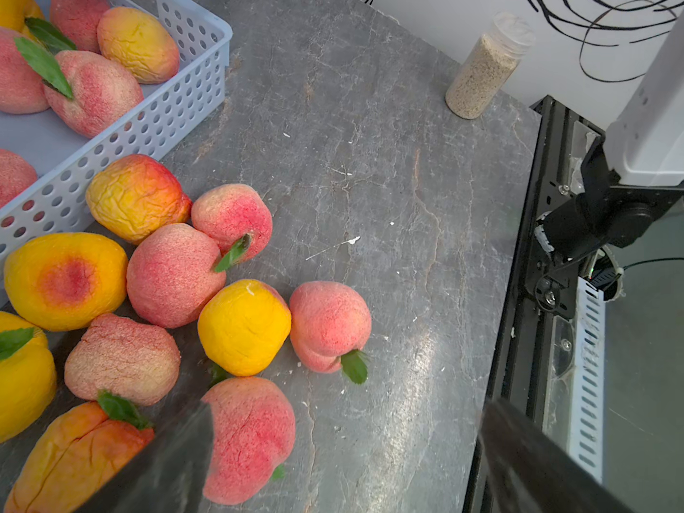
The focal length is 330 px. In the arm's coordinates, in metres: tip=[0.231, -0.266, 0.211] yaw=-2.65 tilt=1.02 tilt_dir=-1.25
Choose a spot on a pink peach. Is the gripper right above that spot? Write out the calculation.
Pink peach: pixel (249, 439)
Going straight down, the gripper lands at: (288, 423)
Offset right in the picture ~ -0.023 m
Offset up in the picture ~ -0.008 m
Picture right, in the arm's axes = (cos(yaw), sin(yaw)) = (cos(-2.65), sin(-2.65)) = (-0.882, -0.472)
Picture up, in the arm's axes = (-sin(yaw), cos(yaw)) = (0.472, -0.882)
Move = offset right * picture right + offset up * picture up = -0.023 * (-0.882, -0.472) + (-0.008) * (0.472, -0.882) = (0.017, 0.018) m
Goal = tip + move = (0.231, -0.266) + (0.017, 0.018) = (0.248, -0.248) m
Distance to move = sqrt(0.017**2 + 0.018**2) = 0.025 m
Lined up (within 0.02 m)? 0.025 >= 0.02, so no
